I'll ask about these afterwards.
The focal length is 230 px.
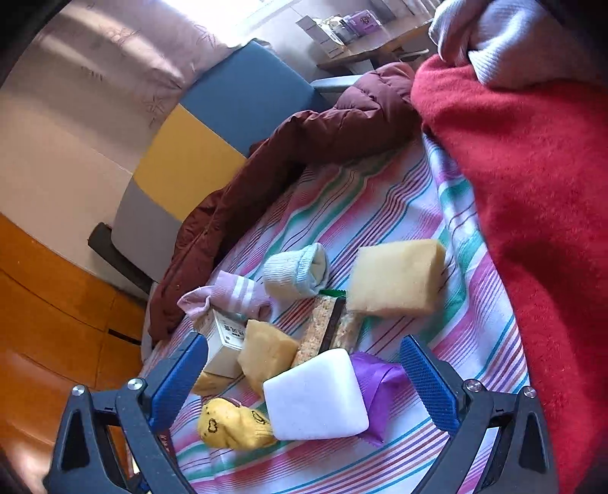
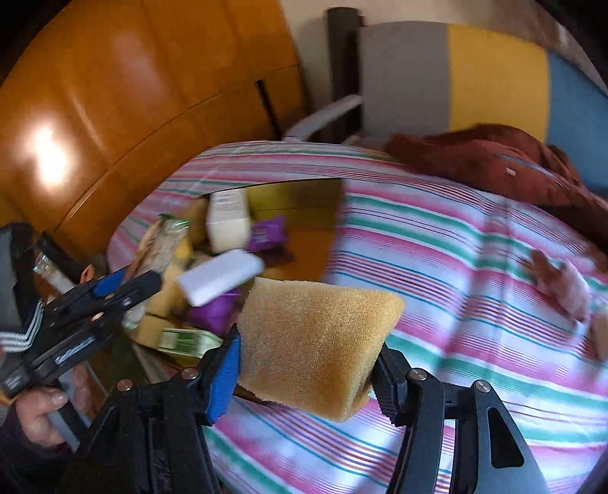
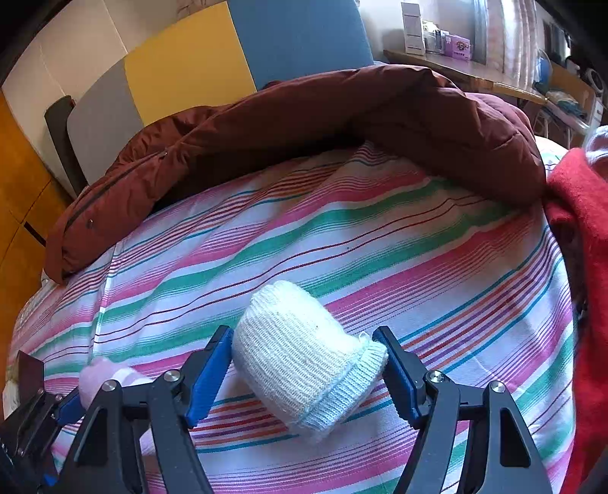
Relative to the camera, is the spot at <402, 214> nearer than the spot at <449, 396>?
no

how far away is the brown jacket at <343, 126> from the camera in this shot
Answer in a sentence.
In this image, the depth of the brown jacket at <343, 126> is roughly 18.2 cm.

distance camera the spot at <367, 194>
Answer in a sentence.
The distance from the camera to the spot at <367, 194> comes out to 17.8 cm.

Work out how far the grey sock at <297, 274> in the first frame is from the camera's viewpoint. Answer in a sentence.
The image puts the grey sock at <297, 274> in the first frame at a depth of 21.9 cm.

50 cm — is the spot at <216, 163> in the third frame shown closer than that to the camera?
yes

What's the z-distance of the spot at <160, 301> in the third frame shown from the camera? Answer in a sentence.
The distance from the camera to the spot at <160, 301> in the third frame shown is 16.2 cm.

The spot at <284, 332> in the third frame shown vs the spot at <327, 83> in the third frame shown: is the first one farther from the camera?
no

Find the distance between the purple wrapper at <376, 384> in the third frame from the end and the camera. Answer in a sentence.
The purple wrapper at <376, 384> in the third frame from the end is at a depth of 12.7 cm.

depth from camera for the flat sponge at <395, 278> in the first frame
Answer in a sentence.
The flat sponge at <395, 278> in the first frame sits 15.2 cm from the camera.

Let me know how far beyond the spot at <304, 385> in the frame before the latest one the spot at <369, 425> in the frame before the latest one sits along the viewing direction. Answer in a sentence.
Along the depth axis, the spot at <369, 425> in the frame before the latest one lies beyond the spot at <304, 385> in the frame before the latest one by 7.4 cm.

